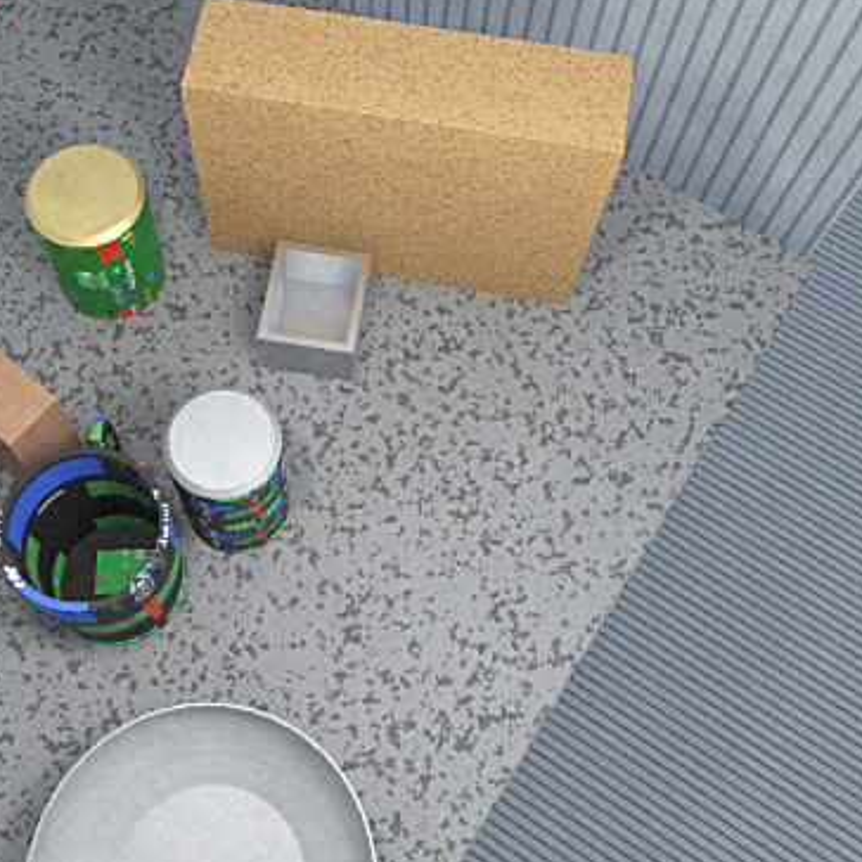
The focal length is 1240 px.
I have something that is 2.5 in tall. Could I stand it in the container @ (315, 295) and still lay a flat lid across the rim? no
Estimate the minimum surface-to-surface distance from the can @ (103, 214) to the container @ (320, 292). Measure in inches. 3.0
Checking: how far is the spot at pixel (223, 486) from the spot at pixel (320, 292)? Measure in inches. 8.6
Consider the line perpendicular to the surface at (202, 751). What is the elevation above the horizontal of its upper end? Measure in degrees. 55
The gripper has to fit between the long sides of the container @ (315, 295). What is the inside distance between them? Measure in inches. 2.0
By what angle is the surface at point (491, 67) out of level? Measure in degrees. 0
